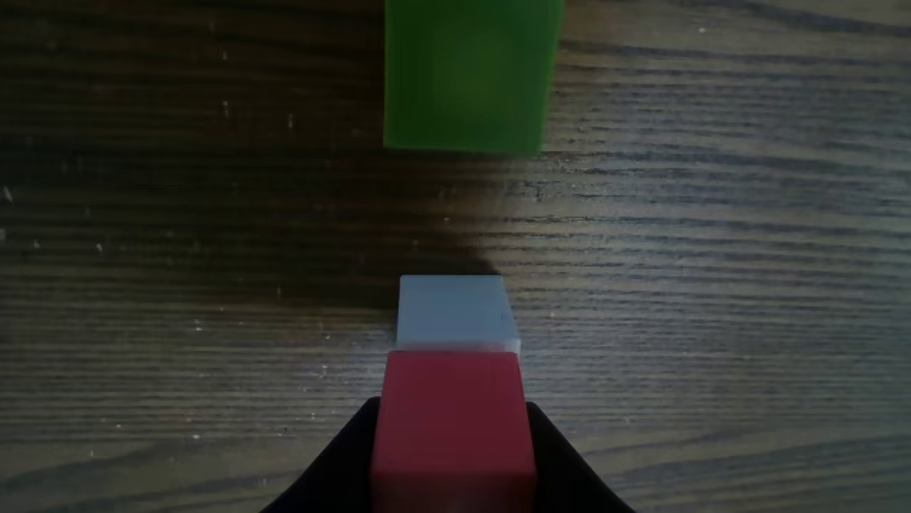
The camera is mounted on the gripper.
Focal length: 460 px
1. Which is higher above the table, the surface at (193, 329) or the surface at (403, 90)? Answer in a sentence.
The surface at (403, 90) is higher.
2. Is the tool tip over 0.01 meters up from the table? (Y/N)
Y.
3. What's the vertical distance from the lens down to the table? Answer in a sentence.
It's 0.101 meters up.
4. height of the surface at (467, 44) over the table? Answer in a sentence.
It's 0.031 meters up.
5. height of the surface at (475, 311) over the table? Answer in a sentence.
Its height is 0.017 meters.
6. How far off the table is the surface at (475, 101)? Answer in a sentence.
It's 0.030 meters up.
